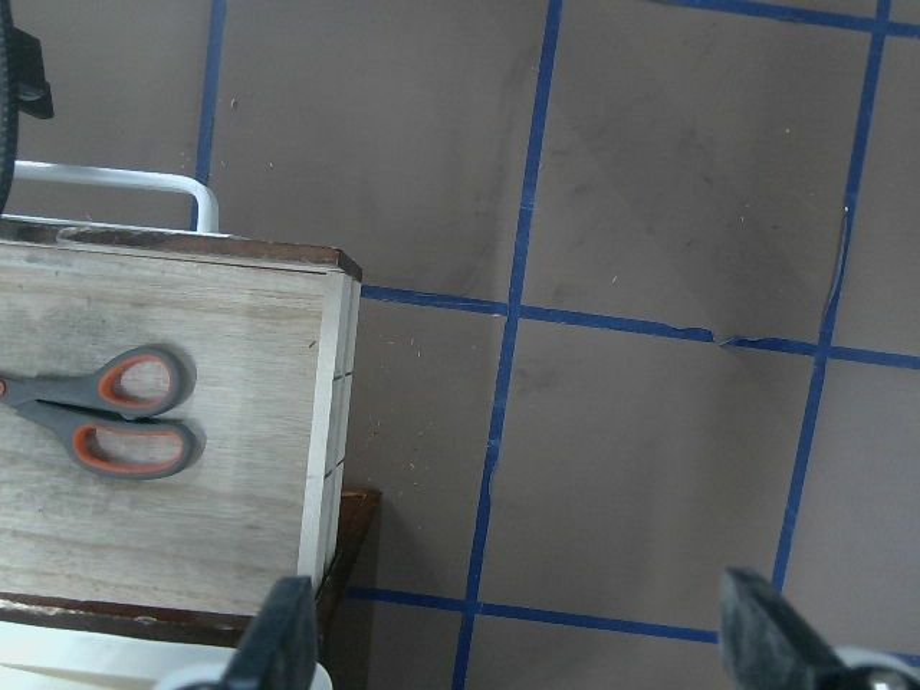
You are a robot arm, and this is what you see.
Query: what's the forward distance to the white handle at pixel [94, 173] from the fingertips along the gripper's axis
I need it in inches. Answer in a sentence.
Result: The forward distance from the fingertips along the gripper's axis to the white handle at pixel [94, 173] is 8.3 inches.
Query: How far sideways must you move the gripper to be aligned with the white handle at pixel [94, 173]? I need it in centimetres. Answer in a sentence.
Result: The sideways correction needed to align the end effector with the white handle at pixel [94, 173] is 21.2 centimetres to the left.
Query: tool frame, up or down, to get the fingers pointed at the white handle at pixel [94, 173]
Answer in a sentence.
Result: To aim directly at the white handle at pixel [94, 173], the end effector must shift, in its own frame, up.
